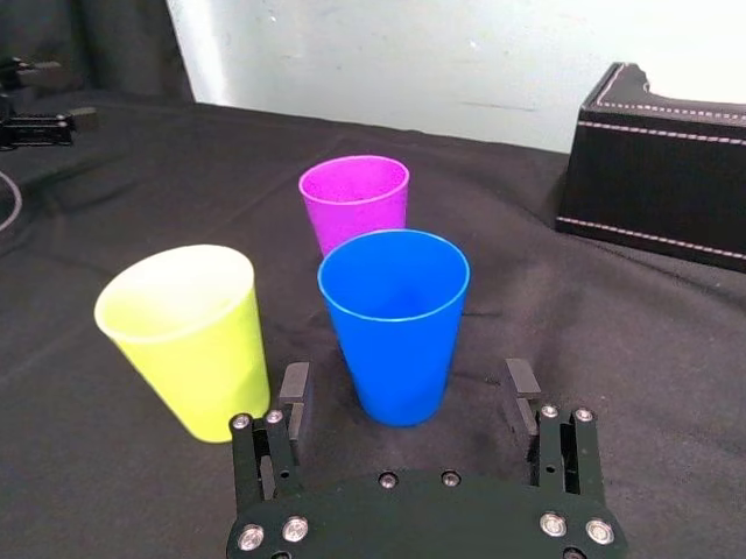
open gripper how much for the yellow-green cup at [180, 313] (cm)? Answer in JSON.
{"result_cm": 5.8}
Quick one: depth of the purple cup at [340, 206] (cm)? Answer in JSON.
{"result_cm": 23.7}
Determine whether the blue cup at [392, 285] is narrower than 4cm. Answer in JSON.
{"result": false}
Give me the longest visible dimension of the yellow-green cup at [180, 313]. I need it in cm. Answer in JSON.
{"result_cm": 9.1}
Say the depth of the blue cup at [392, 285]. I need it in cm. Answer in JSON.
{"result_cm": 23.1}
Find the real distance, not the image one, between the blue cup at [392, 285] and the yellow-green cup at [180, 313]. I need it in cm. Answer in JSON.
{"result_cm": 10.5}
